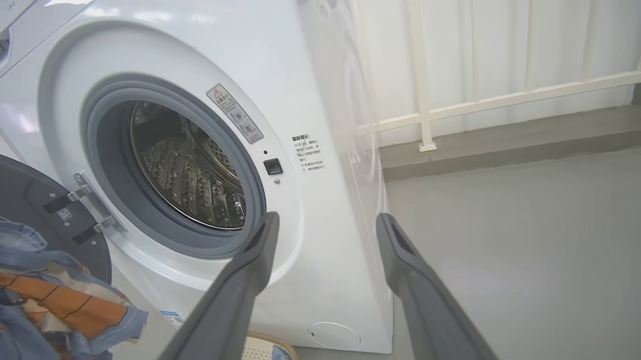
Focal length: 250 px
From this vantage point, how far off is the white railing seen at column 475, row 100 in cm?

97.0

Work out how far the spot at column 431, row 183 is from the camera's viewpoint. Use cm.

100.4

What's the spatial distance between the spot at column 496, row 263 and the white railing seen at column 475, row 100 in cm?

66.6

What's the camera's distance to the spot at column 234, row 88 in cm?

28.6

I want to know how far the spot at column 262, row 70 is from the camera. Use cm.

25.3

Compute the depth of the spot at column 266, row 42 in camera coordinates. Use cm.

23.8

